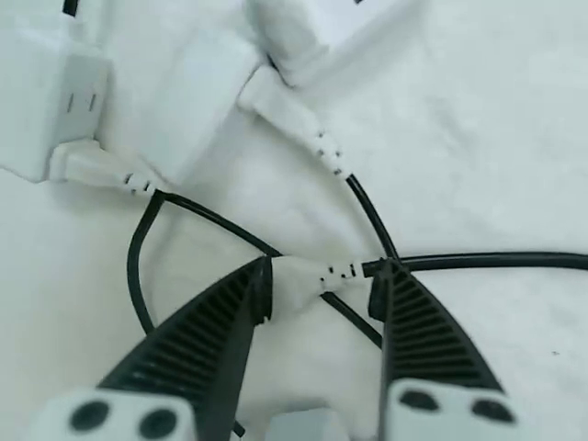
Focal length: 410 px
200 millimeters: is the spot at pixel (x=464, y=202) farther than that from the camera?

No

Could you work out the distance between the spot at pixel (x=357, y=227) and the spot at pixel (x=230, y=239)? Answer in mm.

50 millimeters

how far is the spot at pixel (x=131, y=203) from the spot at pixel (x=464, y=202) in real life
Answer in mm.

126 millimeters

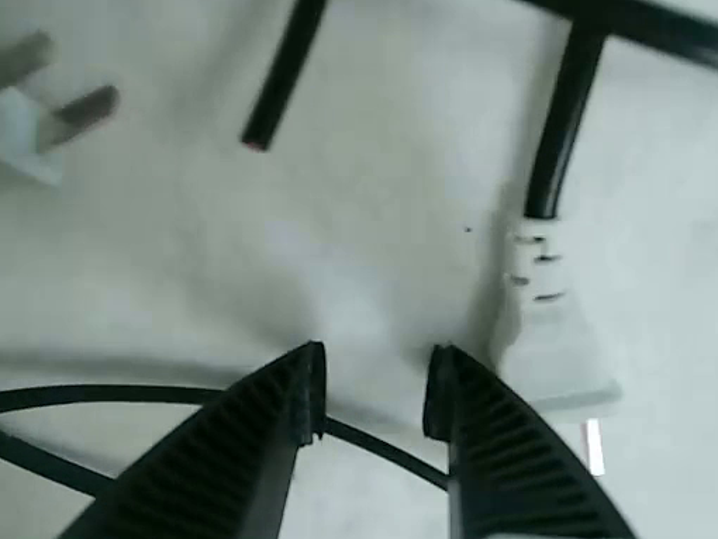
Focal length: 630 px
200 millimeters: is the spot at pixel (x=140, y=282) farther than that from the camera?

No

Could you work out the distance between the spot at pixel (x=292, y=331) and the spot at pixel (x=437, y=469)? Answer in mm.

44 millimeters

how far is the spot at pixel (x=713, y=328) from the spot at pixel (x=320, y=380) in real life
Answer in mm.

75 millimeters

